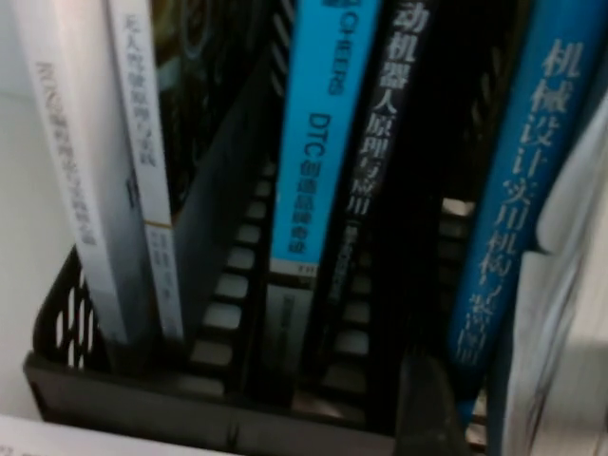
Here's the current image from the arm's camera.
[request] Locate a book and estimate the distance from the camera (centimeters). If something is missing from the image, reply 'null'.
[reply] <506, 214>, 19.2 cm
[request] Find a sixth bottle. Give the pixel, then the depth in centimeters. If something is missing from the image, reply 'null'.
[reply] null
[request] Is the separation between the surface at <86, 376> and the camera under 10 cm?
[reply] nope
